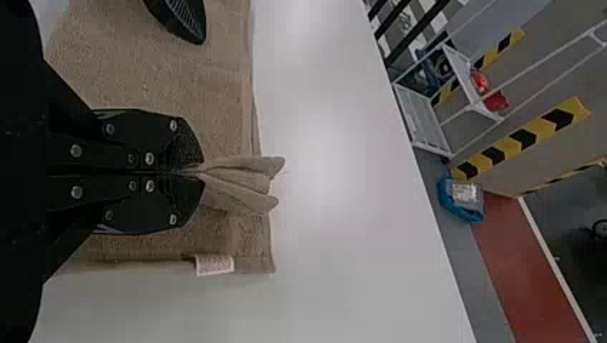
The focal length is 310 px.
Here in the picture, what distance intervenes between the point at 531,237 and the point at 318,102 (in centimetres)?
267.0

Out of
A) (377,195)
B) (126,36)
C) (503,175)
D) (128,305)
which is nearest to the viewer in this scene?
(128,305)

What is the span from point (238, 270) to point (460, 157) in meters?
2.183

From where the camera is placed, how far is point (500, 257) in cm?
201.0

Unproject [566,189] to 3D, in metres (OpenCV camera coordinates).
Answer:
(2.810, 0.210, 3.352)

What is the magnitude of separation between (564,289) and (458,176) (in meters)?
1.150

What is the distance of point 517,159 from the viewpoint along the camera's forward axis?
6.508ft

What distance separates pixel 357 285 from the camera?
0.298m

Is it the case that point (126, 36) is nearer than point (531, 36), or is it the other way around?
point (126, 36)

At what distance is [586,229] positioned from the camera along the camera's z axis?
120.15 inches

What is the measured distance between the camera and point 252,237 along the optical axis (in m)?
0.263

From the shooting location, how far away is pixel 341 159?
0.380 meters

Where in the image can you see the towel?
(239, 247)

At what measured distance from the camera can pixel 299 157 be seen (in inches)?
13.60

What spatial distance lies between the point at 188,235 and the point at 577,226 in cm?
389.5

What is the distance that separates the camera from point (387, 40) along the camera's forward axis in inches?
108.75

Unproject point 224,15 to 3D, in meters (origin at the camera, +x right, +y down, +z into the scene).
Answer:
(-0.102, -0.188, 0.374)

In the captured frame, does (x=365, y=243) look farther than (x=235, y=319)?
Yes
